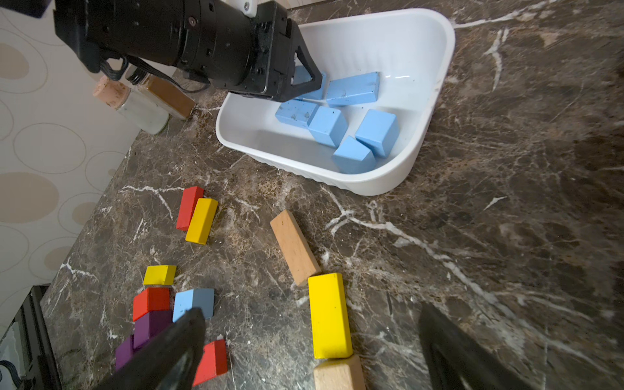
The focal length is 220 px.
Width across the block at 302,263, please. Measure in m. Roughly 0.028 meters.
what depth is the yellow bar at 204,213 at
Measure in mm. Roughly 307 millimeters.
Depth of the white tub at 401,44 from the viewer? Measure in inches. Roughly 8.7 inches.
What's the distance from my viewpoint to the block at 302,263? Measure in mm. Roughly 216 millimeters.
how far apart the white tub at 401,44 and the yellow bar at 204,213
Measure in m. Roughly 0.306 meters.
